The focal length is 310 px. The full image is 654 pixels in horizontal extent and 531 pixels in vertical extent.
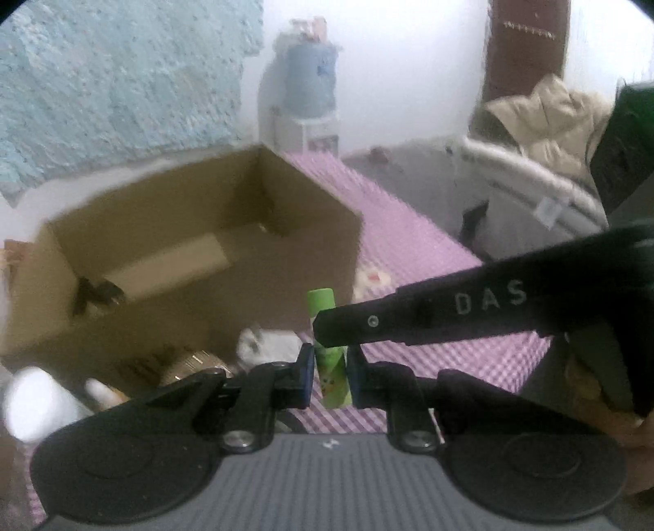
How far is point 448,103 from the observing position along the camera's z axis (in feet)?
6.746

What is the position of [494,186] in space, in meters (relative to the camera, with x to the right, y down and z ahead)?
(0.369, -0.219, 0.606)

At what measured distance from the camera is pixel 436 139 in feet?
7.267

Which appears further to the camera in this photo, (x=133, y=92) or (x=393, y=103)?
(x=393, y=103)

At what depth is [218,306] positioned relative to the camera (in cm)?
20.8

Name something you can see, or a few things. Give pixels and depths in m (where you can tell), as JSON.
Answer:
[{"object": "pink-and-white checked cloth", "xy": [409, 245], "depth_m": 0.392}, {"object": "water dispenser", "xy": [311, 94]}, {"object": "flat beige box", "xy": [164, 266], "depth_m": 0.354}, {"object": "slim green tube", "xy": [331, 368], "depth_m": 0.137}, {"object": "open cardboard box", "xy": [184, 262], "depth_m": 0.361}]

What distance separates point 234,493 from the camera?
44 millimetres

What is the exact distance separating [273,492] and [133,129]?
1.494 m

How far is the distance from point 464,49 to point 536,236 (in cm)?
224.9

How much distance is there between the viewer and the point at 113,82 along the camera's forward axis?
827mm

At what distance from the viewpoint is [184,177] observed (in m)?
0.331

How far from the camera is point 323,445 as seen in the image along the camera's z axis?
0.200 feet

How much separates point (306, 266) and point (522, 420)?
0.622 feet

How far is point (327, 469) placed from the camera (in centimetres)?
5.2

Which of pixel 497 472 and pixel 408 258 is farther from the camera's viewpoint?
pixel 408 258

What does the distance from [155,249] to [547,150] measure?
79.7 cm

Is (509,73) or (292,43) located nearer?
(292,43)

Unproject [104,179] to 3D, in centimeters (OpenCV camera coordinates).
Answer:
(-105.3, -47.7, 106.6)
